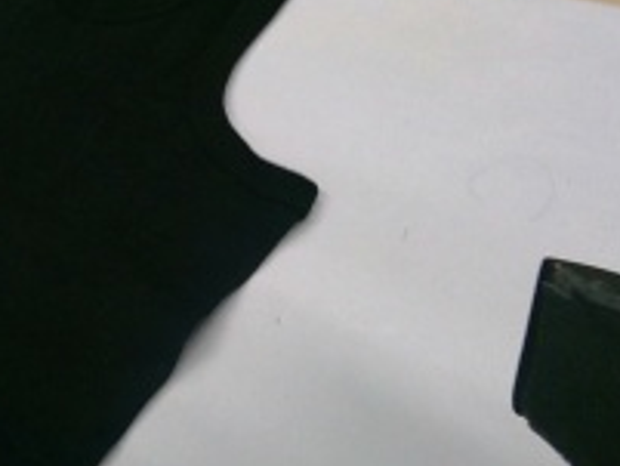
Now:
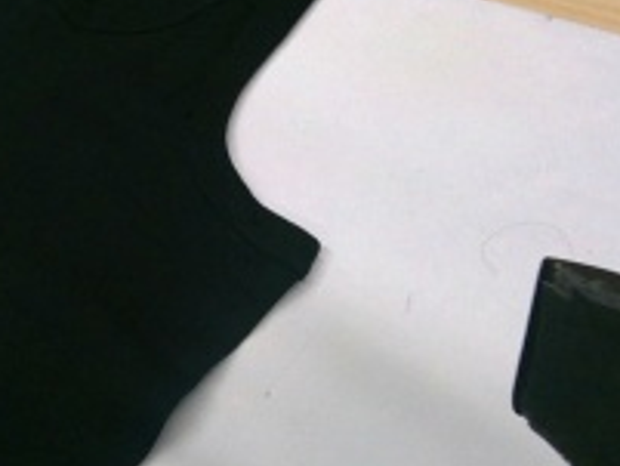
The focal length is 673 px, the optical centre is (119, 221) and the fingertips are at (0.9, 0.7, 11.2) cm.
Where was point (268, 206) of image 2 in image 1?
[266, 158]
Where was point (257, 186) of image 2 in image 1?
[255, 141]
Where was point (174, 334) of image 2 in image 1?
[185, 272]
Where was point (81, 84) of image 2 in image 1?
[83, 66]
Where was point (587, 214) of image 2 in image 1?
[566, 149]
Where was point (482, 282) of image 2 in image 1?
[473, 212]
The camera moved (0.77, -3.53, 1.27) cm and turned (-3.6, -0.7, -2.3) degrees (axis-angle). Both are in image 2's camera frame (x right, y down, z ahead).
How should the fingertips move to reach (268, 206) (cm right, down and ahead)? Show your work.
In image 1: (266, 158)
Lens distortion: small
With the camera's turn undone = (266, 158) rotated by (3.6, 0.7, 2.3) degrees = (279, 121)
Shift in y = 121 - 206 = -85 px
Pixels from centre = 121 - 221 = -100 px
Depth = (focal length * move down - pixels from centre * move ahead) / shift = (673 * (-3.53) - (-100) * 1.27) / (-85) = (-2375.69 - (-127)) / (-85) = -2248.69 / (-85) = 26.5 cm
Right of the camera = (x - centre x) * depth / focal length = (268 - 119) * 26.5 / 673 = 5.9 cm
Down from the camera = (y - centre y) * depth / focal length = (206 - 221) * 26.5 / 673 = -0.6 cm
From the fingertips = (right, down, depth) - fingertips = (5.9, -0.6, 26.5) - (0.9, 0.7, 11.2) = (5.0, -1.3, 15.3) cm
Between the fingers? no
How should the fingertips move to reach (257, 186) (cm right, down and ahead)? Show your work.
In image 1: (255, 141)
Lens distortion: small
With the camera's turn undone = (255, 141) rotated by (3.6, 0.7, 2.3) degrees = (269, 103)
Shift in y = 103 - 186 = -83 px
Pixels from centre = 103 - 221 = -118 px
Depth = (focal length * move down - pixels from centre * move ahead) / shift = (673 * (-3.53) - (-118) * 1.27) / (-83) = (-2375.69 - (-149.86)) / (-83) = -2225.83 / (-83) = 26.8 cm
Right of the camera = (x - centre x) * depth / focal length = (257 - 119) * 26.8 / 673 = 5.5 cm
Down from the camera = (y - centre y) * depth / focal length = (186 - 221) * 26.8 / 673 = -1.4 cm
From the fingertips = (right, down, depth) - fingertips = (5.5, -1.4, 26.8) - (0.9, 0.7, 11.2) = (4.6, -2.1, 15.6) cm
Between the fingers? no
